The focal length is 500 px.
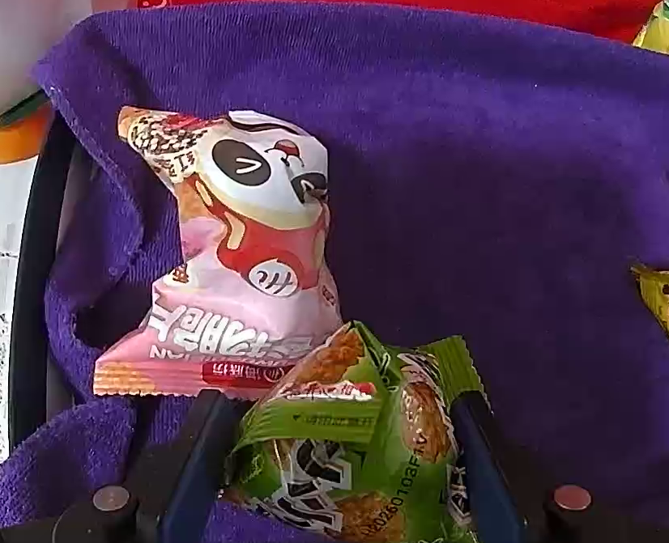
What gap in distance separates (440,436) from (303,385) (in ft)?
0.100

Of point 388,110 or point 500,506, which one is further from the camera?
point 388,110

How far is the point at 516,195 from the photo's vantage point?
7.43 inches

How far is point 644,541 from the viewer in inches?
2.48

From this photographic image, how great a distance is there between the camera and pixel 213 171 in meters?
0.111

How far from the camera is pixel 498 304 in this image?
17.0 centimetres

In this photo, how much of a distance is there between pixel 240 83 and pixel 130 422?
0.433 ft

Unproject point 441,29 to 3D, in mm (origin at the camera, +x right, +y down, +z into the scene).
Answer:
(44, -99, 184)

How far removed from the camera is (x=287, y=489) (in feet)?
0.305

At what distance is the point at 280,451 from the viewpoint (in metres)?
0.092

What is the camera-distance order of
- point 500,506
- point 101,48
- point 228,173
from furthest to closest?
point 101,48, point 228,173, point 500,506

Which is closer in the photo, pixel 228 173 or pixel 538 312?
pixel 228 173

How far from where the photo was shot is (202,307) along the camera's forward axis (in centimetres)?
11.9

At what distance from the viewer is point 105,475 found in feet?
0.398

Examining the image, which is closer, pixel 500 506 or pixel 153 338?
pixel 500 506

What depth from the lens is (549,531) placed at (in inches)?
2.65

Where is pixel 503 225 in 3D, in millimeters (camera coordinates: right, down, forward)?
(64, -18, 183)

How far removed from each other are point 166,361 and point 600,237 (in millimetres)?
172

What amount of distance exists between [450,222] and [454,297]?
0.029 m

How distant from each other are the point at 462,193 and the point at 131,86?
133 mm

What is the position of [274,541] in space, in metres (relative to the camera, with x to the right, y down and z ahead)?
(-0.018, 0.080, 0.131)

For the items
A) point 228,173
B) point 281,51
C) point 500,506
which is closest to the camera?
point 500,506

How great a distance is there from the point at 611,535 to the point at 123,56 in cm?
20.5
